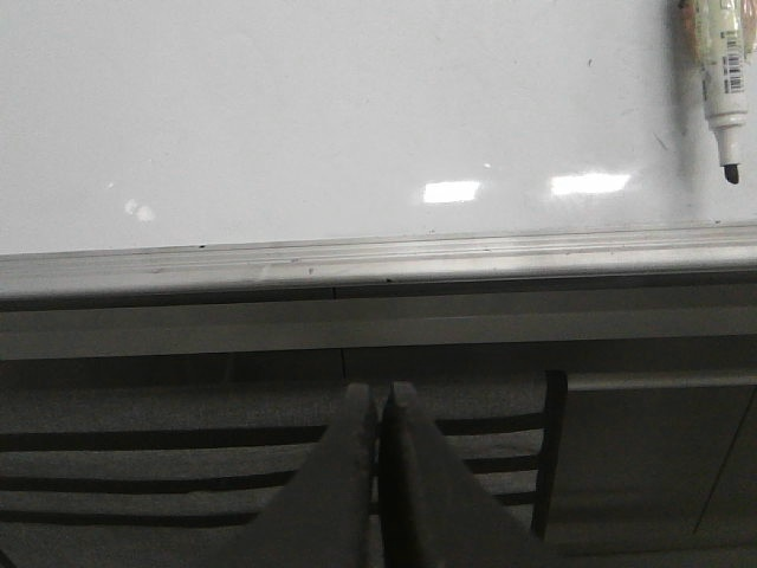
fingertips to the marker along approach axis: 0.143 m.
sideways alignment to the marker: Right: 0.132 m.
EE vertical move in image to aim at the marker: Up.
